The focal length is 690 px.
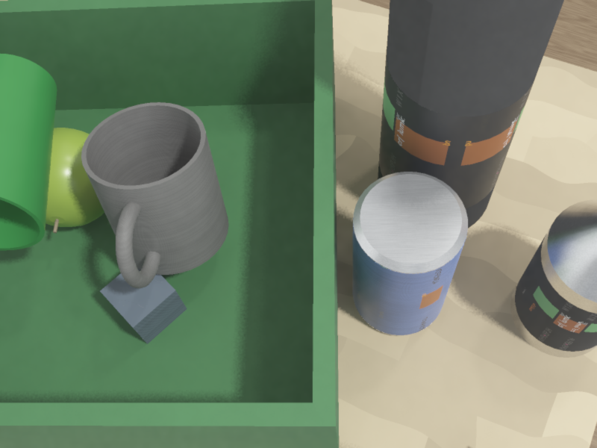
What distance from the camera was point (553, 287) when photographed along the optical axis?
1.333 feet

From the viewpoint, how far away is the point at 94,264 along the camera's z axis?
0.53 m

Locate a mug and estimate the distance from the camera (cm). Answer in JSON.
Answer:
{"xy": [166, 206], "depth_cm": 42.5}

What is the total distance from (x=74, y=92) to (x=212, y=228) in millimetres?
203

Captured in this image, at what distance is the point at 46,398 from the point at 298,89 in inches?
11.97

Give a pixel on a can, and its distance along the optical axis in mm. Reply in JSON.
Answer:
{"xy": [405, 250], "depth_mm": 388}

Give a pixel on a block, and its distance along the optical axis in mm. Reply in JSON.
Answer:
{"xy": [145, 305], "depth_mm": 471}

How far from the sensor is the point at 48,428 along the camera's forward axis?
1.200ft

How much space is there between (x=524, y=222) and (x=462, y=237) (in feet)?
0.51

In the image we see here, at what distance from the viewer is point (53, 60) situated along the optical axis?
54.0cm

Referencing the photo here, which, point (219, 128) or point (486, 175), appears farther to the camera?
point (219, 128)

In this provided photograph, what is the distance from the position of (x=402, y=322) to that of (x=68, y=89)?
334 mm

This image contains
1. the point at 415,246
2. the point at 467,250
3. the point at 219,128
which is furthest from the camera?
the point at 219,128

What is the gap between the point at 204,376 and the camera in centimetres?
48.4

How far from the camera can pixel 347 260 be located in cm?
52.0

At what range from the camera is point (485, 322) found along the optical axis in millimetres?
491

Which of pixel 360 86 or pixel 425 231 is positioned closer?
pixel 425 231

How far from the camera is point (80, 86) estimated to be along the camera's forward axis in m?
0.57

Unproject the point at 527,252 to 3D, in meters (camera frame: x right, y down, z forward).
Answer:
(0.170, 0.021, 0.513)

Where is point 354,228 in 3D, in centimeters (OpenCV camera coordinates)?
(3.2, 0.2, 40.0)
